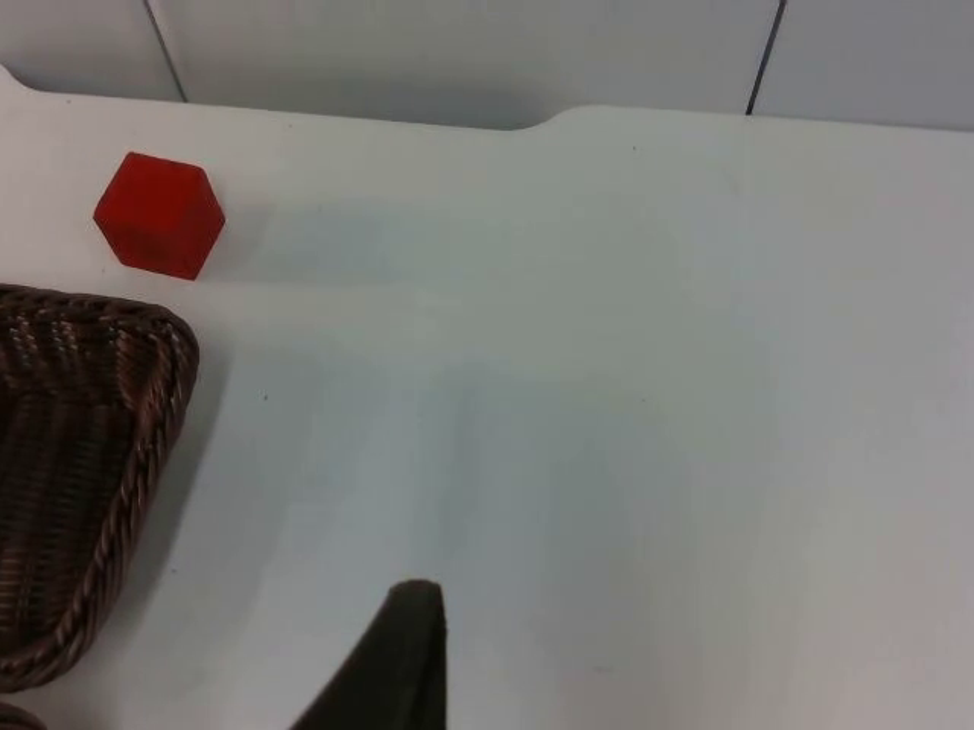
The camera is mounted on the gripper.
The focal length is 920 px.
the red cube real width: 2.8 inches
the red cube z-depth: 20.8 inches
